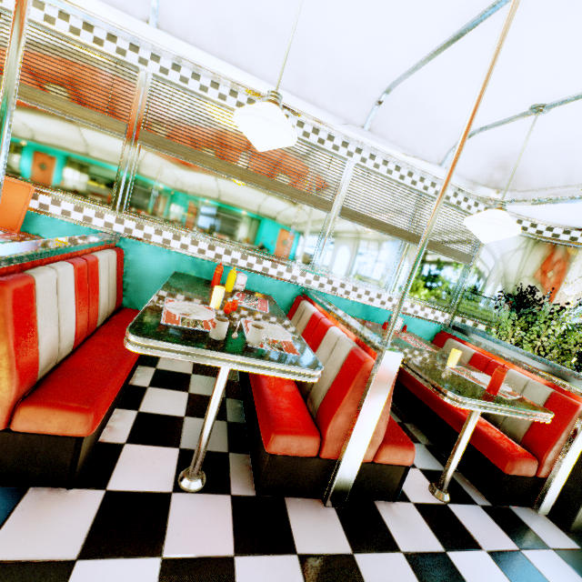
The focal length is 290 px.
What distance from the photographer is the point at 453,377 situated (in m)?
2.24

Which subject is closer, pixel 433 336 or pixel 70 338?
pixel 70 338

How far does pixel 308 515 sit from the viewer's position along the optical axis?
1752mm

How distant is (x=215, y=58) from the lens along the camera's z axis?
8.04 ft

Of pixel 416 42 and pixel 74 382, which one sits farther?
pixel 416 42

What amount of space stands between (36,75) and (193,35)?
4.20 ft

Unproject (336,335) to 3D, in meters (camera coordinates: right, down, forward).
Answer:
(0.34, 0.32, 2.14)

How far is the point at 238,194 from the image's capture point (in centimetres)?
289

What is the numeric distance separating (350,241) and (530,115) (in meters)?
1.81

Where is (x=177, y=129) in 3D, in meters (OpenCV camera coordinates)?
(-1.00, -1.43, 2.58)

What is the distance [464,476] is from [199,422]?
2.39 metres

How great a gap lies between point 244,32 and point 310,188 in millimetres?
1358

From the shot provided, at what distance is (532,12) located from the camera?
1610mm

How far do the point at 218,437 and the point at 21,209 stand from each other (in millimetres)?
2437

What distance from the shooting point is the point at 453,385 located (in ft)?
6.74

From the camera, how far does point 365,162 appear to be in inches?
121

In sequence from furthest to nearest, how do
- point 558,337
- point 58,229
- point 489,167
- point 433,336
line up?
point 433,336, point 489,167, point 558,337, point 58,229

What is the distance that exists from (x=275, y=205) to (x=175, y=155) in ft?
3.34

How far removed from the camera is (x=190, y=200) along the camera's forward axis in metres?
2.80

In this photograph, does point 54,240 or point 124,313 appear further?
point 124,313

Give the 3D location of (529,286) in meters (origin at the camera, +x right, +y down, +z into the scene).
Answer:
(2.93, -0.05, 3.57)

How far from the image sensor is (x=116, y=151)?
2.56m

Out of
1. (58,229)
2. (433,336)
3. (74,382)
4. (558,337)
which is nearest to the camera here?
(74,382)
